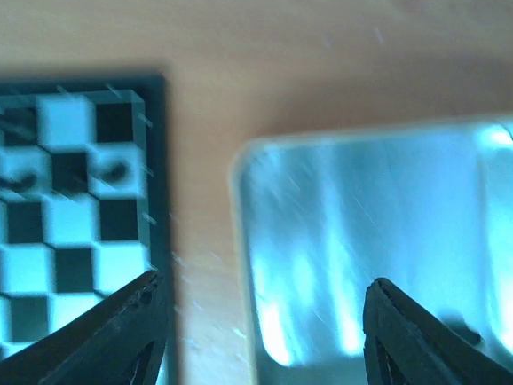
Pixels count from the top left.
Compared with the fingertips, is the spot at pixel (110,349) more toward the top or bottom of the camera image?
bottom
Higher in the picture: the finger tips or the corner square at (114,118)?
the corner square at (114,118)
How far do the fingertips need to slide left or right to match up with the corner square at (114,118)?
left 0.100 m
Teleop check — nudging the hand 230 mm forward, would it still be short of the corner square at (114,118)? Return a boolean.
false
